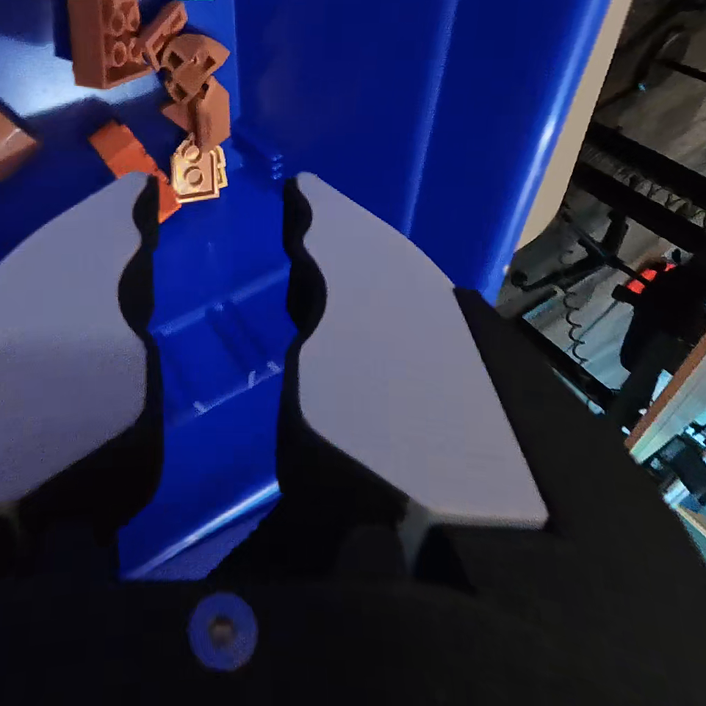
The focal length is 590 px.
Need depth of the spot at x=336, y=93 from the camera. It's roughly 14.7 cm from the lens.
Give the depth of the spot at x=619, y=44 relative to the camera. I'd estimate 187.2 cm.
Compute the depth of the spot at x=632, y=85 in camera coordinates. Roughly 216.5 cm from the viewpoint.
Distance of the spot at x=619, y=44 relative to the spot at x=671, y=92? I get 68.2 cm.
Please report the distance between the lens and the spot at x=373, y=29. Around 12.6 cm.
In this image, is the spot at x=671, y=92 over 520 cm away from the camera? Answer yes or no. No
